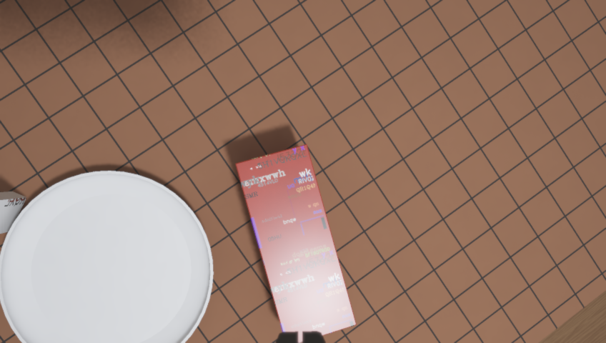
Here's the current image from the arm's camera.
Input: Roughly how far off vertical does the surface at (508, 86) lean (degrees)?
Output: 90
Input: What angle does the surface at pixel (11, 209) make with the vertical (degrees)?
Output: 0
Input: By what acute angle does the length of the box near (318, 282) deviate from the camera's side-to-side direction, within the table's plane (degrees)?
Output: 74
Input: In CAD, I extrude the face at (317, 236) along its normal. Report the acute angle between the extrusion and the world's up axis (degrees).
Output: 0
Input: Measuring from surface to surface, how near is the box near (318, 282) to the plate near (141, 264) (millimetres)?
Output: 48
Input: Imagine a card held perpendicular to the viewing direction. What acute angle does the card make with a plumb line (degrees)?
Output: 83
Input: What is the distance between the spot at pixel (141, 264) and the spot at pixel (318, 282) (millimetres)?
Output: 185
